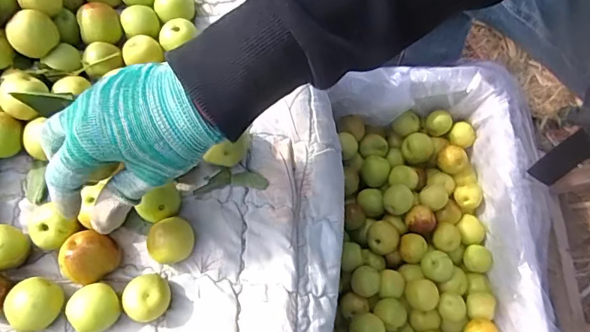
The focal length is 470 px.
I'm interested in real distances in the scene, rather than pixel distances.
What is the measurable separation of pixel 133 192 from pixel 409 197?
36.0 cm

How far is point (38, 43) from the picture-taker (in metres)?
0.394

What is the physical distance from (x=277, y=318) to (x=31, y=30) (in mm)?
305

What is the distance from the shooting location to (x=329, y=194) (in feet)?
1.346

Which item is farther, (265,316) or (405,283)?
(405,283)

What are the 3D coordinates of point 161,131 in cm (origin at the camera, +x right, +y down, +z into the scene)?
(-7.7, -2.0, 27.3)

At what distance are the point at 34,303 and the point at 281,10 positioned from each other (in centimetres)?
26.8

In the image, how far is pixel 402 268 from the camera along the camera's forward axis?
22.62 inches

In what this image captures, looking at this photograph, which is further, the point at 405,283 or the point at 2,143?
the point at 405,283

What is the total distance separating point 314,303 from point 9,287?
229mm

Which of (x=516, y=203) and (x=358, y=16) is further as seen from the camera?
(x=516, y=203)

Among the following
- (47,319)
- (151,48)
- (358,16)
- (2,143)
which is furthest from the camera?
(151,48)

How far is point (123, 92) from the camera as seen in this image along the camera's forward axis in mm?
279

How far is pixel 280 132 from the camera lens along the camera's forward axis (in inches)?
16.62

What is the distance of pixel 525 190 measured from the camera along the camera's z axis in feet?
1.773

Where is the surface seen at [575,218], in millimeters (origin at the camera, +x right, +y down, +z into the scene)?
(436, 82, 734)

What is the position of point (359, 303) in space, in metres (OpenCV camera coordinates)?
(0.073, 0.155, 0.533)

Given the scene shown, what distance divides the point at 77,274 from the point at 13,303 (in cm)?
4.6

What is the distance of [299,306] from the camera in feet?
1.193

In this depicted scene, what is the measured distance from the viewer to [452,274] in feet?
1.819

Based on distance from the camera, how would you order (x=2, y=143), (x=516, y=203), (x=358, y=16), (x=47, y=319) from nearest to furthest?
(x=358, y=16) → (x=47, y=319) → (x=2, y=143) → (x=516, y=203)

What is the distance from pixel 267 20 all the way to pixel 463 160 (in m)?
0.406

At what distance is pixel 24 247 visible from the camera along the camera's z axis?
0.358m
